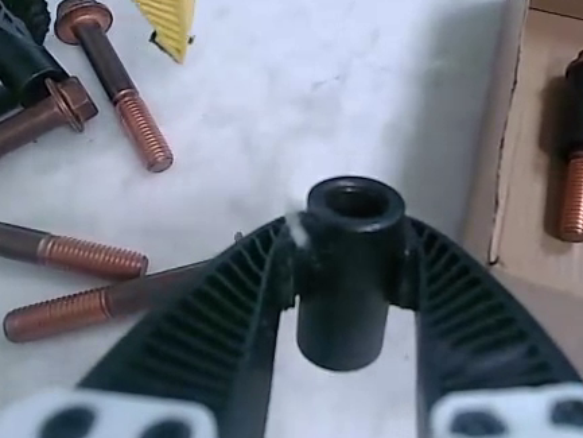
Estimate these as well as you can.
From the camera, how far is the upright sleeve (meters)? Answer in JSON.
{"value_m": 0.124}
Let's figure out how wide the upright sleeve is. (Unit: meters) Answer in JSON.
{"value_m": 0.021}
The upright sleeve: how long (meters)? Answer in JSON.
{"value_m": 0.041}
